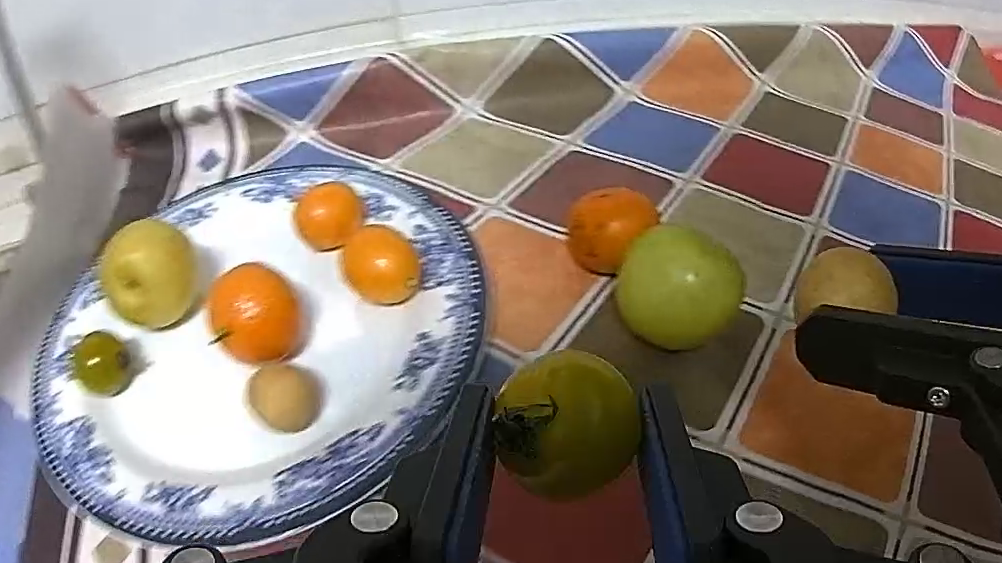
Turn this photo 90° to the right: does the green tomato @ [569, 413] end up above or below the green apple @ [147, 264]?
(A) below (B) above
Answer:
(A)
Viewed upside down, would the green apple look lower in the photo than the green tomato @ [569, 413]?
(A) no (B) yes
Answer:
(B)
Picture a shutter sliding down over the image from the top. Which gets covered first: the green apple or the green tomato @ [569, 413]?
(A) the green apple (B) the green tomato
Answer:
(A)
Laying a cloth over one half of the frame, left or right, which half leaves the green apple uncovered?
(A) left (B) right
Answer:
(B)
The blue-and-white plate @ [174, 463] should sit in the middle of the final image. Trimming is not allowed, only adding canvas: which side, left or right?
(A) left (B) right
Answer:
(A)
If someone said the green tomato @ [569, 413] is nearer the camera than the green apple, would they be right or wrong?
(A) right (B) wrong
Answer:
(A)
